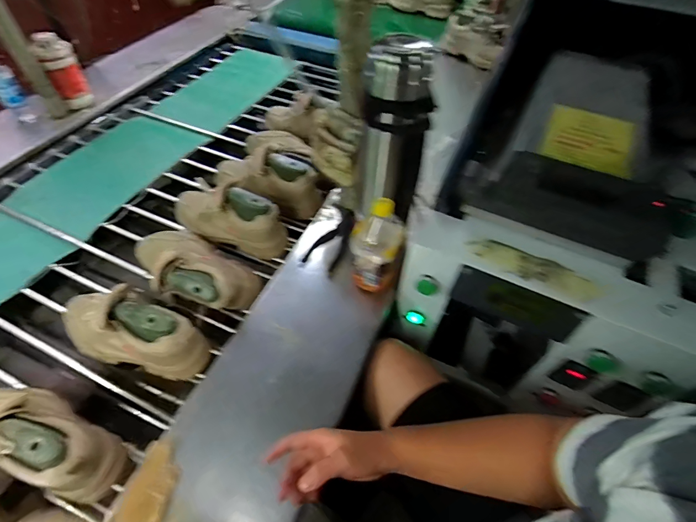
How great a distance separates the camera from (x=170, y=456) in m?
0.55

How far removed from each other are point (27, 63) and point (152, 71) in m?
0.49

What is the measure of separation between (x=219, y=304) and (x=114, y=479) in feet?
0.98

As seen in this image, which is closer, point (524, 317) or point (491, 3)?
point (524, 317)

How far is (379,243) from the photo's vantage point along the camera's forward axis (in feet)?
2.23

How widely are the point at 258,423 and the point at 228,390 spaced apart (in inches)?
3.00

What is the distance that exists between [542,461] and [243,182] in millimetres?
796

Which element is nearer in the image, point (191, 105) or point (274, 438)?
point (274, 438)

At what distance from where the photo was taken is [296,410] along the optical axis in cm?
62.7

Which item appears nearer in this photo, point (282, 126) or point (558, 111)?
point (558, 111)

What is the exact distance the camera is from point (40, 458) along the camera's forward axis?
473 mm

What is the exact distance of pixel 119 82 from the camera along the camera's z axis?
4.487 feet

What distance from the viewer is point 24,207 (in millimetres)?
963

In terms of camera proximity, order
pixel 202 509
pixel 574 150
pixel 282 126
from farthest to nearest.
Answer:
pixel 282 126
pixel 574 150
pixel 202 509

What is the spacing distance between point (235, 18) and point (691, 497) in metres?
2.32

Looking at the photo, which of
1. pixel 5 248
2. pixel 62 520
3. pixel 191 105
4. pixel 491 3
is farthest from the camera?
pixel 491 3

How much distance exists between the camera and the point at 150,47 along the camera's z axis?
1.56 m

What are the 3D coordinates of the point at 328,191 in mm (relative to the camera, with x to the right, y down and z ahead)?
(-51, -180, 937)

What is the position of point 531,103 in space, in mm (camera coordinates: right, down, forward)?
(370, -317, 734)

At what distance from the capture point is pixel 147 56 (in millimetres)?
1520

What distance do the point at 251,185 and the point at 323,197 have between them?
184 millimetres

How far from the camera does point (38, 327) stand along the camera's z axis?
1.15m

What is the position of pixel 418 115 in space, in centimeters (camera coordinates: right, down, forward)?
(11.0, -22.5, 56.4)
